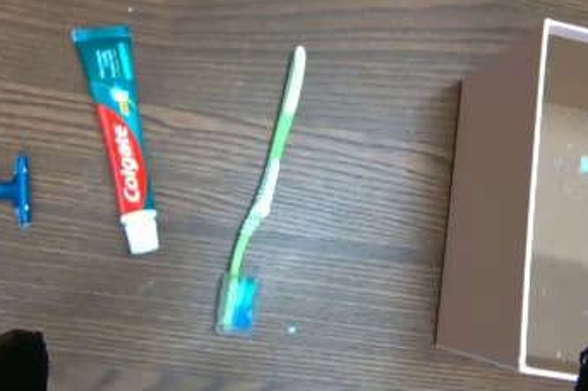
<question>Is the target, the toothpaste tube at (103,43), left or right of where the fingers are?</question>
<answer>left</answer>
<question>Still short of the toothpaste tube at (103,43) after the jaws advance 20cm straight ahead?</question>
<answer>yes</answer>
